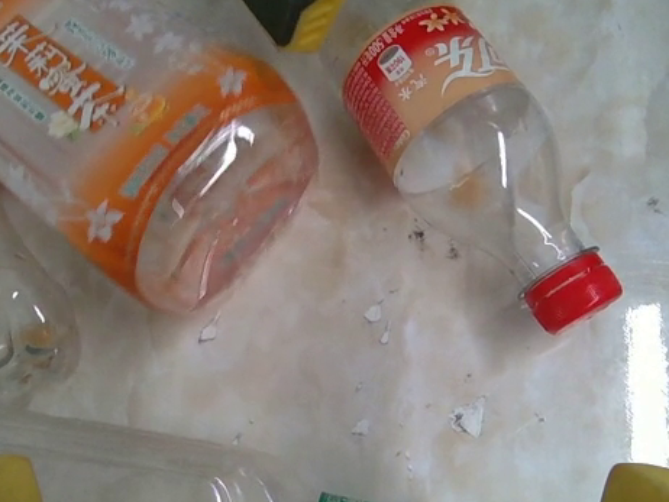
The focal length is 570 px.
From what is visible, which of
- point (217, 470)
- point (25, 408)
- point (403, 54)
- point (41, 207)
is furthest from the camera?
point (25, 408)

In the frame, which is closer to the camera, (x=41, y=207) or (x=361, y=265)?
(x=41, y=207)

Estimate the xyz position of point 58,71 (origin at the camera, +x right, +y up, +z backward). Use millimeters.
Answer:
(-102, 66, -210)

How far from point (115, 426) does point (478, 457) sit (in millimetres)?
150

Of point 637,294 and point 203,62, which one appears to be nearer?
point 203,62

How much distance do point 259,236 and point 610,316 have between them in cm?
14.5

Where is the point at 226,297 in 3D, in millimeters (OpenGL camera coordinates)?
(-48, -21, -253)

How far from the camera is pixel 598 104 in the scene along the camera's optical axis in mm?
268

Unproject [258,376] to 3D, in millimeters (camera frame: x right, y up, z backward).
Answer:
(-32, -53, -237)

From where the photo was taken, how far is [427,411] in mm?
224

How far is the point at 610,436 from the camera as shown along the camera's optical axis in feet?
0.70

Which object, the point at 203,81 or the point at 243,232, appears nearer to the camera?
the point at 203,81

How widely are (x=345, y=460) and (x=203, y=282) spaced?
9.1 cm

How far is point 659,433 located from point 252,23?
0.891ft

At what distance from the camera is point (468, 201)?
0.22 meters

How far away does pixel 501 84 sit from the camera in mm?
210

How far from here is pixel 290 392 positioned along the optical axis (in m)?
0.23

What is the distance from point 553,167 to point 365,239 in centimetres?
8.3

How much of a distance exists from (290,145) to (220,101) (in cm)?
3.2

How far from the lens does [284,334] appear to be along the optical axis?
0.798 ft

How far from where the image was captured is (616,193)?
0.25 metres

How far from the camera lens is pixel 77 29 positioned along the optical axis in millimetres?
217

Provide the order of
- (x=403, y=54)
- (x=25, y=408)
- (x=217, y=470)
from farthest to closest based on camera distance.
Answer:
1. (x=25, y=408)
2. (x=403, y=54)
3. (x=217, y=470)
